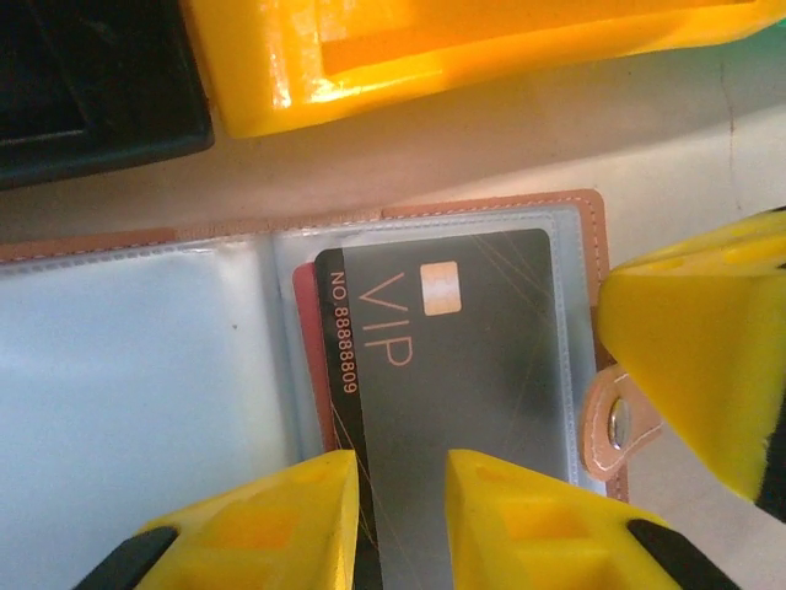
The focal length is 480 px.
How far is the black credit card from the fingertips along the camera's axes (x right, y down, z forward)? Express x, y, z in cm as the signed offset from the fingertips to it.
0.9, -2.8, 1.2

